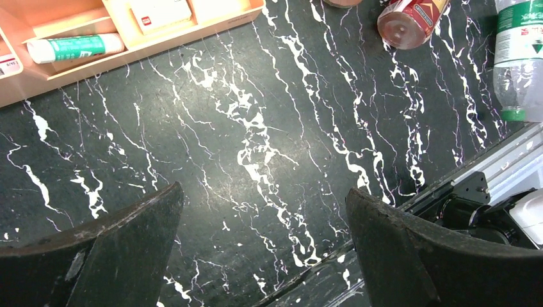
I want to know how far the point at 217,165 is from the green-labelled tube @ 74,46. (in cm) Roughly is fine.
20cm.
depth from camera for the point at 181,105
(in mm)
345mm.
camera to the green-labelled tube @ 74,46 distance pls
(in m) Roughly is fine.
0.26m.
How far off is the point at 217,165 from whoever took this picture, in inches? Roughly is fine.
14in.
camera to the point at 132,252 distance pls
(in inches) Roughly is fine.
4in.
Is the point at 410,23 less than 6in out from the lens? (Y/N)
N.
